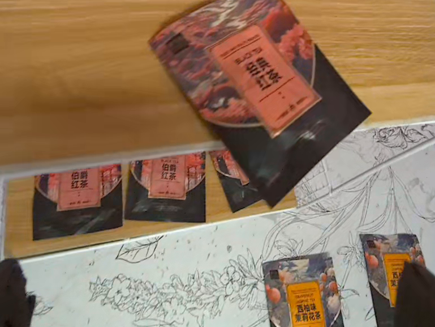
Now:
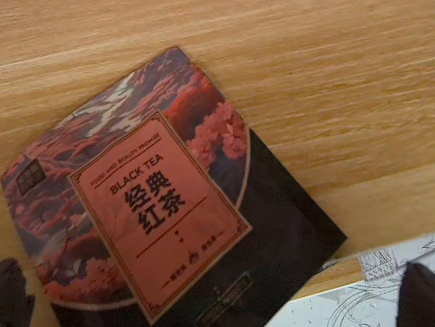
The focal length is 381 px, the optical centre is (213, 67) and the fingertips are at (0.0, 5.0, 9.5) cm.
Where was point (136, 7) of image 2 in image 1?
out of view
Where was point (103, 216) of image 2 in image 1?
[234, 75]
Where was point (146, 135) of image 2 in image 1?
[251, 33]
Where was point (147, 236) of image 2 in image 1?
[263, 91]
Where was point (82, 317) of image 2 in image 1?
[230, 129]
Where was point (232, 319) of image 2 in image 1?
[313, 144]
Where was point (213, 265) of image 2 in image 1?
[304, 113]
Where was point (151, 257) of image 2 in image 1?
[267, 103]
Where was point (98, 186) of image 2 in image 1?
[226, 58]
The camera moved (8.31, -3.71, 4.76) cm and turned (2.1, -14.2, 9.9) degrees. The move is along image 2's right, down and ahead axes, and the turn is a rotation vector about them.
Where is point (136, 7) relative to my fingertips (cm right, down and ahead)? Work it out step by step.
In image 1: out of view, so can't triangulate
Estimated depth ≈ 16.1 cm
Right of the camera = (x - centre x) × depth / focal length = (136 - 213) × 16.1 / 381 = -3.3 cm
Down from the camera = (y - centre y) × depth / focal length = (7 - 67) × 16.1 / 381 = -2.5 cm
Offset = (right, down, depth) - fingertips = (-3.3, -2.5, 16.1) - (0.0, 5.0, 9.5) = (-3.3, -7.5, 6.6) cm
Is that point where the fingertips would close? no
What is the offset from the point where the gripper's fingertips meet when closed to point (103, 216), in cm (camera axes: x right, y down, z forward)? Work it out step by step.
In image 1: (234, 75)
Lens distortion: small
With the camera's turn undone = (234, 75) rotated by (-2.1, 14.2, -9.9) degrees = (334, 77)
Disparity in x = 334 - 103 = 231 px
Pixels from centre = 334 - 213 = 121 px
Depth = (focal length × move right - pixels from centre × move ahead) / disparity = (381 × 8.31 - 121 × 4.76) / 231 = (3166.11 - 575.96) / 231 = 2590.15 / 231 = 11.2 cm
Right of the camera ≈ -3.2 cm
Down from the camera ≈ 4.1 cm
Offset = (right, down, depth) - fingertips = (-3.2, 4.1, 11.2) - (0.0, 5.0, 9.5) = (-3.2, -0.9, 1.7) cm
Is that point where the fingertips would close? no
